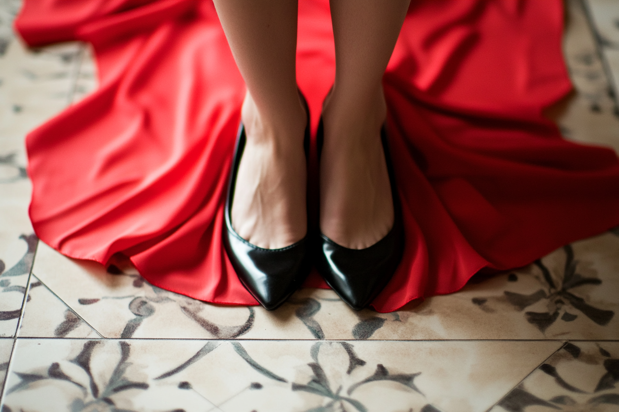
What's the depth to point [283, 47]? Around 0.546 m.
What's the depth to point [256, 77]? Around 0.555 m.
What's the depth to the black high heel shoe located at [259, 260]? Around 0.625 m.
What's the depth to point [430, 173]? Around 0.724 m.
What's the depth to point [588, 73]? Around 0.865 m.
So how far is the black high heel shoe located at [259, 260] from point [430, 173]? Around 0.236 m.
